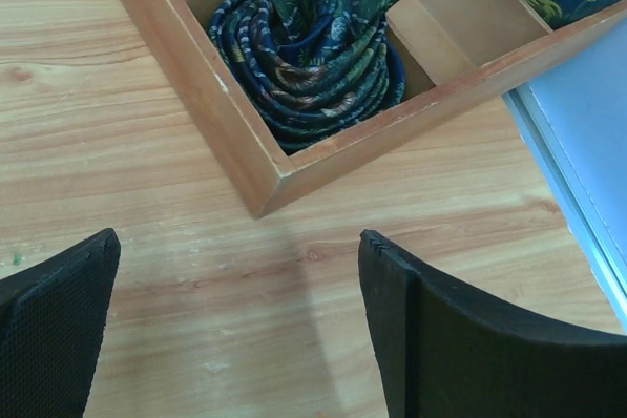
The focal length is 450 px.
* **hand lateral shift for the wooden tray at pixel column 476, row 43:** right 133 mm
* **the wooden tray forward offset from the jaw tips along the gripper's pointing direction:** 150 mm
